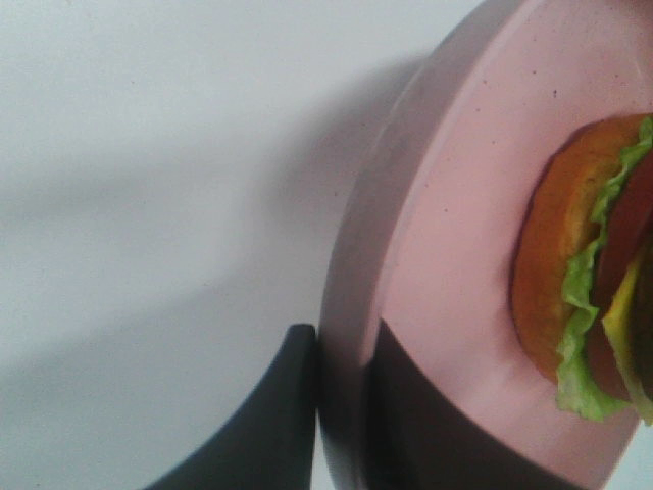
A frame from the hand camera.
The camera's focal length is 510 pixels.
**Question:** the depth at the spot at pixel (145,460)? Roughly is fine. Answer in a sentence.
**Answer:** In this image, the depth of the spot at pixel (145,460) is roughly 0.21 m.

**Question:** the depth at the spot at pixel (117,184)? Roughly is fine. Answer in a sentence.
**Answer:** In this image, the depth of the spot at pixel (117,184) is roughly 0.18 m.

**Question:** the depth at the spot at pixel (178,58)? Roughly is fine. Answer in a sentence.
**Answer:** In this image, the depth of the spot at pixel (178,58) is roughly 0.18 m.

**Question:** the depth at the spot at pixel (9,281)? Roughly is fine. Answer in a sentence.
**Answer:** In this image, the depth of the spot at pixel (9,281) is roughly 0.17 m.

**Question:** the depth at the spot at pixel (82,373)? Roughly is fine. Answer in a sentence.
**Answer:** In this image, the depth of the spot at pixel (82,373) is roughly 0.19 m.

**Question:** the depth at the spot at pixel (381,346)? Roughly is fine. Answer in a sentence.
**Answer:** In this image, the depth of the spot at pixel (381,346) is roughly 0.09 m.

